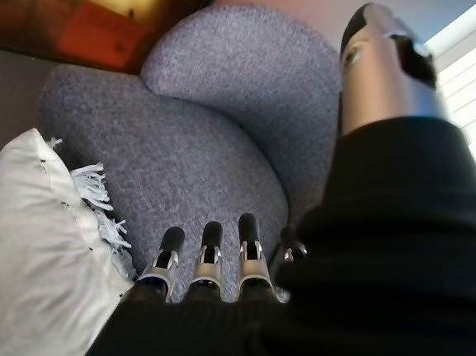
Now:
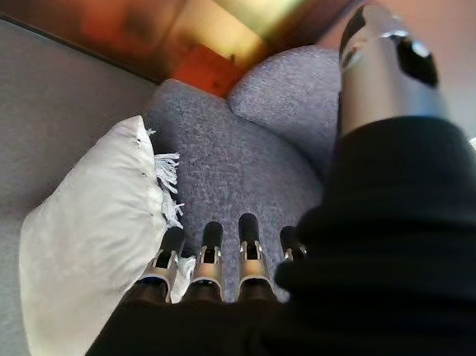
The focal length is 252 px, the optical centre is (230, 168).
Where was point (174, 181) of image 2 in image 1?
[105, 198]
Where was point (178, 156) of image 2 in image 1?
[102, 166]
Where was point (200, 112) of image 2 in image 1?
[112, 103]
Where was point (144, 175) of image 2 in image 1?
[66, 204]
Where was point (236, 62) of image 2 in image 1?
[136, 18]
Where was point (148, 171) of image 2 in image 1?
[68, 198]
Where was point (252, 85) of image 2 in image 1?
[167, 57]
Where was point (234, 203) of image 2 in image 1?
[181, 201]
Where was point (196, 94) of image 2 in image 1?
[101, 79]
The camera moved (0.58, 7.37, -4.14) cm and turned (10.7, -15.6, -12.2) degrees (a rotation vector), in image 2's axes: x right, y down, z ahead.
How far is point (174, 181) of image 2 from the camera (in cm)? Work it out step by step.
In image 1: (105, 198)
Lens distortion: small
Without the rotation = (105, 198) rotated by (-10.7, 15.6, 12.2) degrees = (171, 223)
Shift in y = 223 - 181 = 42 px
Pixels from centre = 223 - 168 = 55 px
Depth = (focal length * move down - pixels from centre * move ahead) / shift = (252 * 7.37 - 55 * (-4.14)) / 42 = (1857.24 - (-227.7)) / 42 = 2084.94 / 42 = 49.6 cm
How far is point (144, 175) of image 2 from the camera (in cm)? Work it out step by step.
In image 1: (66, 204)
Lens distortion: small
Without the rotation = (66, 204) rotated by (-10.7, 15.6, 12.2) degrees = (139, 220)
Shift in y = 220 - 175 = 45 px
Pixels from centre = 220 - 168 = 52 px
Depth = (focal length * move down - pixels from centre * move ahead) / shift = (252 * 7.37 - 52 * (-4.14)) / 45 = (1857.24 - (-215.28)) / 45 = 2072.52 / 45 = 46.1 cm
